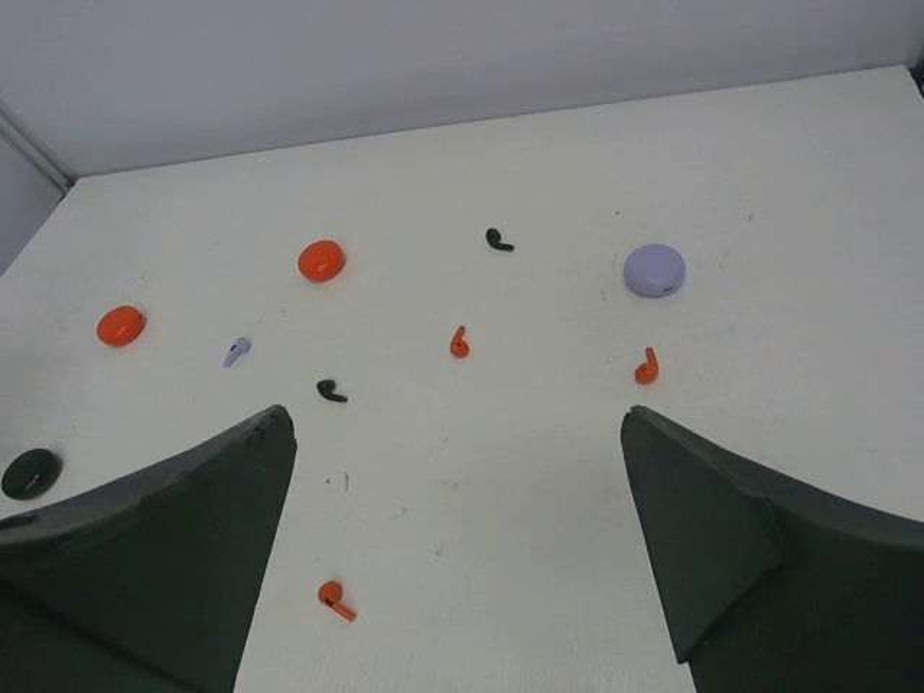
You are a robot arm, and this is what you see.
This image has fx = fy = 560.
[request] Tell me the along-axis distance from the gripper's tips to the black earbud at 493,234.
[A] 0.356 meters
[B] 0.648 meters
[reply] [A]
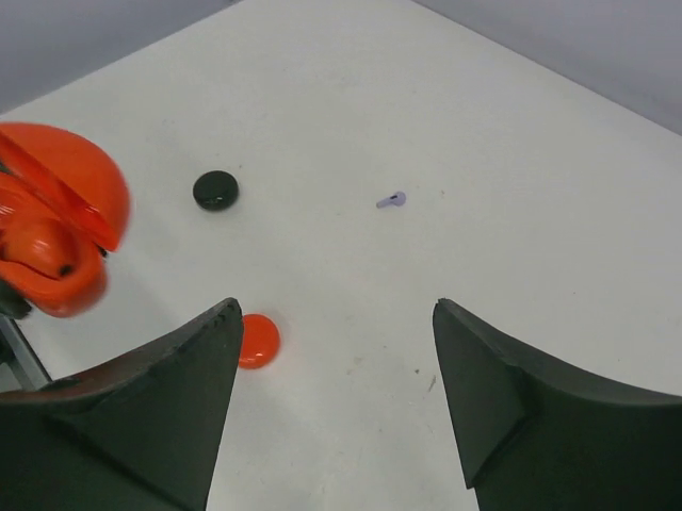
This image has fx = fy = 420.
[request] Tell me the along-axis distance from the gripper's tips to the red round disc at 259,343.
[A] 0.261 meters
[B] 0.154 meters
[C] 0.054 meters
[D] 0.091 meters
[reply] [D]
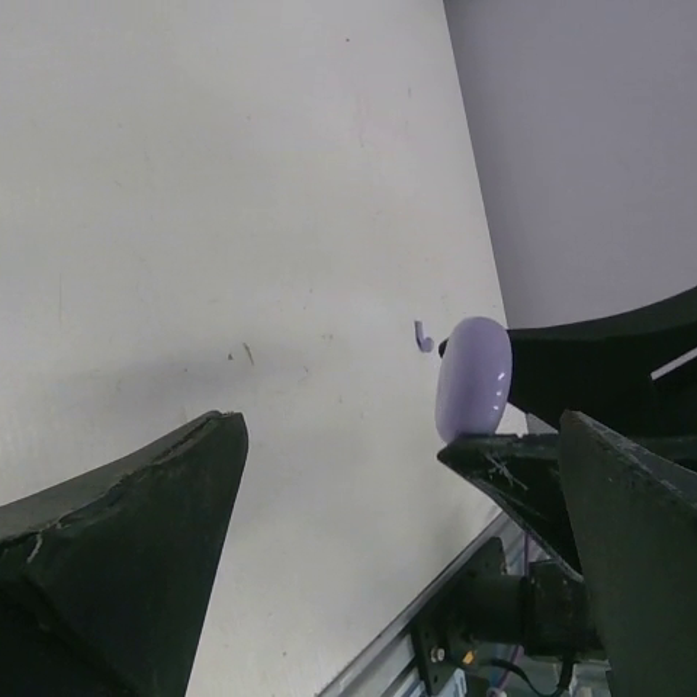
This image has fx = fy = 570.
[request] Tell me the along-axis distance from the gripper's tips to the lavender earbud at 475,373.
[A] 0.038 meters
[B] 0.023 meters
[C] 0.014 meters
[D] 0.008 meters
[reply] [A]
